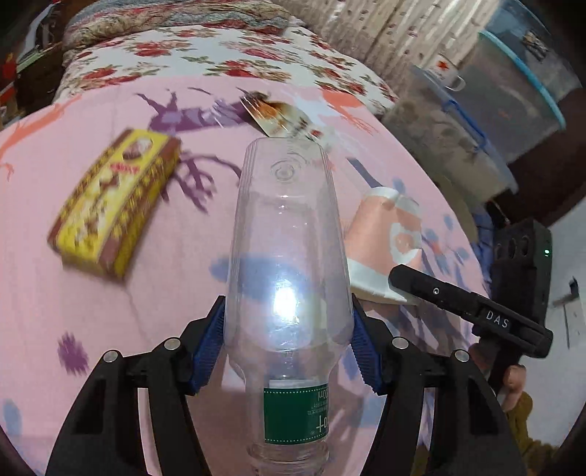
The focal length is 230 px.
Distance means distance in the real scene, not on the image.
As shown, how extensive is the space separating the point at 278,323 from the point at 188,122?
0.772ft

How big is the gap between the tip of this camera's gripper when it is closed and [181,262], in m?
0.074

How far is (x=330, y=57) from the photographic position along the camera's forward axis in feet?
2.971

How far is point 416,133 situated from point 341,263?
650 mm

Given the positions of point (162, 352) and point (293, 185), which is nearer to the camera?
point (162, 352)

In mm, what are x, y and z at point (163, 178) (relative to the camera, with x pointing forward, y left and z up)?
(149, 96, 52)

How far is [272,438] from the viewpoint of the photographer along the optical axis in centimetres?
6.3

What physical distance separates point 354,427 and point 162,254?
192mm

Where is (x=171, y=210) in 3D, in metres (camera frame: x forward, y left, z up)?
(0.152, 0.087, 0.027)

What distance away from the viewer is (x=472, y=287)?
0.931ft

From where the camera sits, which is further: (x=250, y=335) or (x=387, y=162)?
(x=387, y=162)

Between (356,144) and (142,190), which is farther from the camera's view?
(356,144)

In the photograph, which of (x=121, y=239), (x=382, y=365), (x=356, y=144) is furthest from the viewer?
(x=356, y=144)

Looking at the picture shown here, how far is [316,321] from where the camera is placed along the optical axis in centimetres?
8.4

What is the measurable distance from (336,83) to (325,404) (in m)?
0.891

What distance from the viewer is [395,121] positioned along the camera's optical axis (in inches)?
22.15

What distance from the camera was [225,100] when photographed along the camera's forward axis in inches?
10.13

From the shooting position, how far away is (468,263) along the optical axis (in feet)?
1.011

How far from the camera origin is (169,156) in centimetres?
14.8

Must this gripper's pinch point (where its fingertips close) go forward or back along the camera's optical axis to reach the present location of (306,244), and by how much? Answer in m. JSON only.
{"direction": "back", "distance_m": 0.030}

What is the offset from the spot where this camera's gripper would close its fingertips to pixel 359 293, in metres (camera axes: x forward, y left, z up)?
(0.027, -0.053, 0.000)

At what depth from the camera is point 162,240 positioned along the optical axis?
138 millimetres

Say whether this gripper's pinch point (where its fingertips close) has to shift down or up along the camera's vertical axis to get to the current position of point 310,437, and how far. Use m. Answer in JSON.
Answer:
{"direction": "down", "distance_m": 0.040}

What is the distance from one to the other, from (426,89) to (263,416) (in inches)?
29.06

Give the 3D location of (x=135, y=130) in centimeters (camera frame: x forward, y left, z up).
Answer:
(14.3, 13.2, 10.0)

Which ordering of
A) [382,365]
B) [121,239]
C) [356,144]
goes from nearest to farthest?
[382,365] < [121,239] < [356,144]

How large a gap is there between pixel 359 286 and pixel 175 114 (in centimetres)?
26.5
